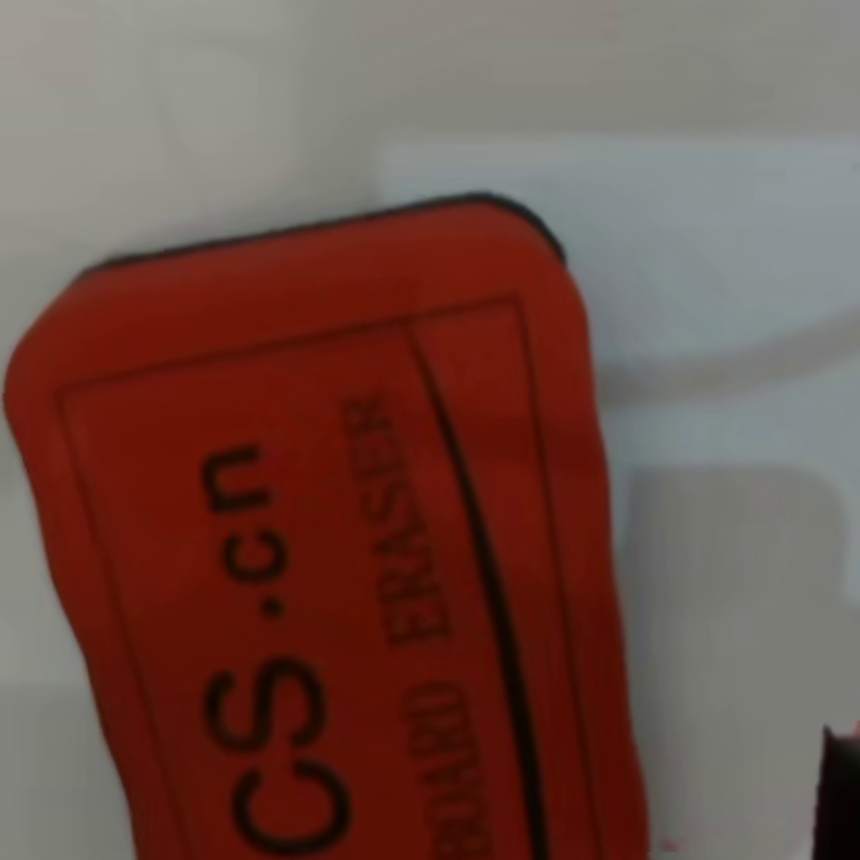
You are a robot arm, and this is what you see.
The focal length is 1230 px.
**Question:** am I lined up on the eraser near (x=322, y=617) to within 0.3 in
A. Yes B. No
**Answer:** B.

